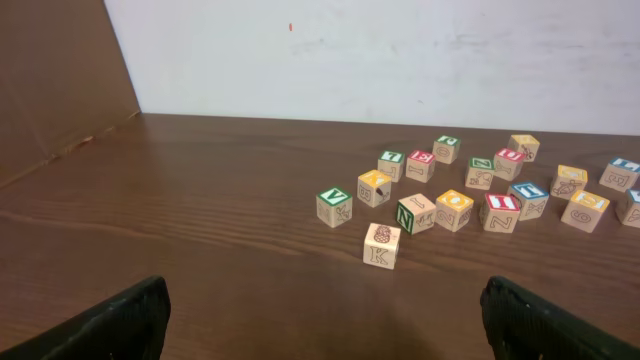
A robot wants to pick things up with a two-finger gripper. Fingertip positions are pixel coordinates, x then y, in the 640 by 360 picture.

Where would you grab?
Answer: [[315, 208], [341, 225]]

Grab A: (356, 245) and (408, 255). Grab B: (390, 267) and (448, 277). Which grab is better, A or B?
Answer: A

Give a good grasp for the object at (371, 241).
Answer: [[356, 247], [408, 259]]

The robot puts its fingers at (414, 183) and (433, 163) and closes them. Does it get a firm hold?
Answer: Yes

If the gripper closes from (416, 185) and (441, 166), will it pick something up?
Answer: Yes

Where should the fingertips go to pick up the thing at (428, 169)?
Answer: [[414, 183], [436, 165]]

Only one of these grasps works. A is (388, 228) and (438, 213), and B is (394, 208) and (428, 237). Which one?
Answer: B

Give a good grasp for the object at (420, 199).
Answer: [[390, 208], [440, 235]]

